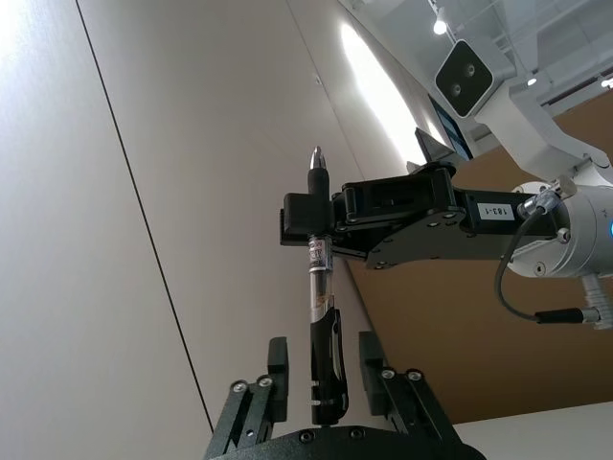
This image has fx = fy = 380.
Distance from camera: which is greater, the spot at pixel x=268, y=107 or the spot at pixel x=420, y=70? The spot at pixel x=420, y=70
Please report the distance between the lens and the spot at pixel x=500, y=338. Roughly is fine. 33 inches
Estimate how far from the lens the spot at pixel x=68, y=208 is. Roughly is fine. 20 inches
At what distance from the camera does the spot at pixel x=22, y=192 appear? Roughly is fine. 19 inches
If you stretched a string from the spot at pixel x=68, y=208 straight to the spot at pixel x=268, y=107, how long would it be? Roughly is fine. 27 inches
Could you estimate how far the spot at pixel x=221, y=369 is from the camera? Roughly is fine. 24 inches
